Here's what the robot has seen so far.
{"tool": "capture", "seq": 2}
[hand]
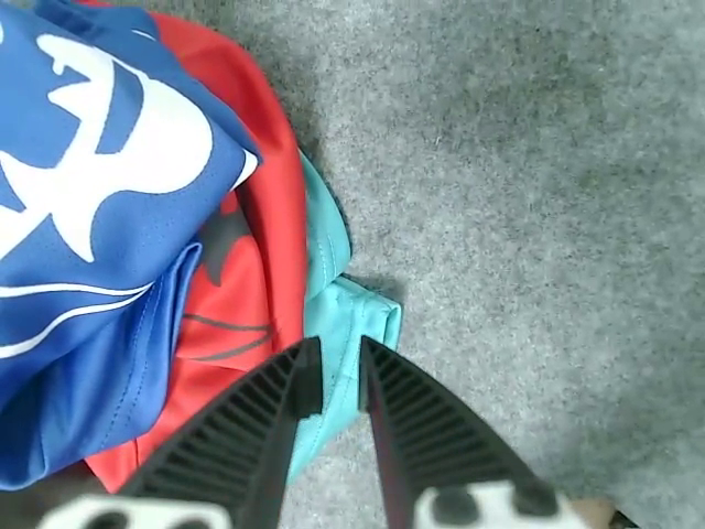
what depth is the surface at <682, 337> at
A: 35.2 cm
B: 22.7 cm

B

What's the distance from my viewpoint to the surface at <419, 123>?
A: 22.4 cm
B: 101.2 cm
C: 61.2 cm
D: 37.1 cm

A

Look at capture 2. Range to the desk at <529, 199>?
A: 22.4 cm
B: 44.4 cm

A

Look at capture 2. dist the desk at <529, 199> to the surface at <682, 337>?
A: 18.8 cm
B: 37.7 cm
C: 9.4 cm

C

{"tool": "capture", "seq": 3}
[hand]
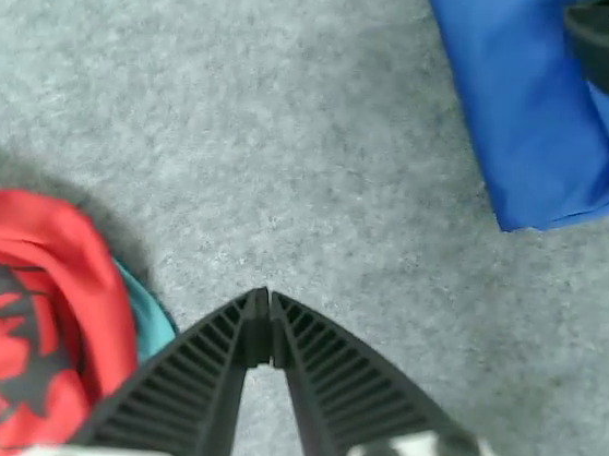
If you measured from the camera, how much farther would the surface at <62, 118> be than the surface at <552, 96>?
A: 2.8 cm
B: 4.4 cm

B

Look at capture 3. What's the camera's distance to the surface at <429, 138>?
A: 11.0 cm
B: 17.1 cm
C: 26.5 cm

C

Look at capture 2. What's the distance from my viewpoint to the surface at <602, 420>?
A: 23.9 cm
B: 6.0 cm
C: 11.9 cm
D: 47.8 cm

A

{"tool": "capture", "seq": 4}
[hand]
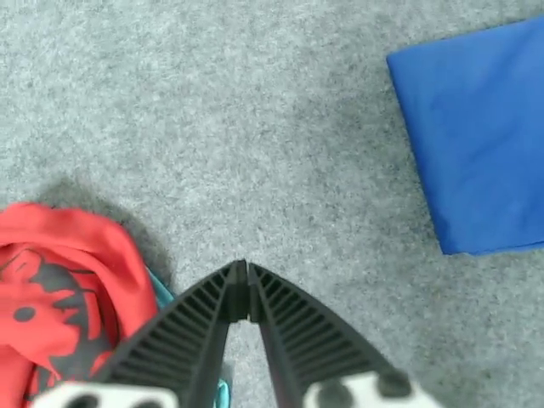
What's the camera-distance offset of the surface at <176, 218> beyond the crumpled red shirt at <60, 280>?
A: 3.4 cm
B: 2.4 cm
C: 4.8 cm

C

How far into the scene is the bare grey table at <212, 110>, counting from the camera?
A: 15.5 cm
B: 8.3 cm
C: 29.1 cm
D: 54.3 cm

C

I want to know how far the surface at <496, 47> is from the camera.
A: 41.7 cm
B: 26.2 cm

B

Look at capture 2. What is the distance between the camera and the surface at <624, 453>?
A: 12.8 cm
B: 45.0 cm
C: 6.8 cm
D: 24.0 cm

D

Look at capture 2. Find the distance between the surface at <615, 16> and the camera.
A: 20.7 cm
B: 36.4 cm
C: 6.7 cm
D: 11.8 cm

A

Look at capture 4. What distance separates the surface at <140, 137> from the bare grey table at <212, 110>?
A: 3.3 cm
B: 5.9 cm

B

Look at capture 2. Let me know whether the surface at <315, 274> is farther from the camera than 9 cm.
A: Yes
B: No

A

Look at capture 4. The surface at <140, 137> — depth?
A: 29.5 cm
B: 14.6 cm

A

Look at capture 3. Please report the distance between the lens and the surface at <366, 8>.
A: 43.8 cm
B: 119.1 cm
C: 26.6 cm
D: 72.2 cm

C

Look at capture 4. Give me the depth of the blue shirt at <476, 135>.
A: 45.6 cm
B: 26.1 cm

B

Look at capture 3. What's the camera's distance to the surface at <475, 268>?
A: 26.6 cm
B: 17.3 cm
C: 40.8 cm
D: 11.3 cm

A

